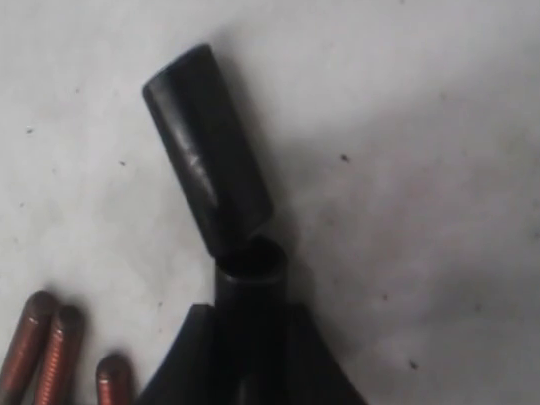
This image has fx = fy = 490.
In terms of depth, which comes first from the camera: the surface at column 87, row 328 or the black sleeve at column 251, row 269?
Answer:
The black sleeve at column 251, row 269
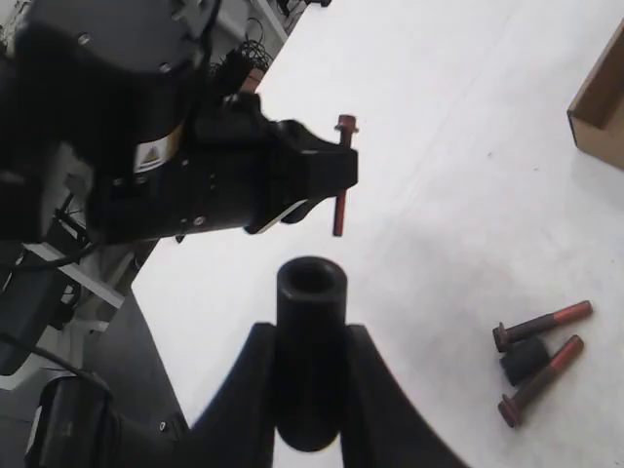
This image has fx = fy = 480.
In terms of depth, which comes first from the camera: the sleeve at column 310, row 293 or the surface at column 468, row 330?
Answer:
The sleeve at column 310, row 293
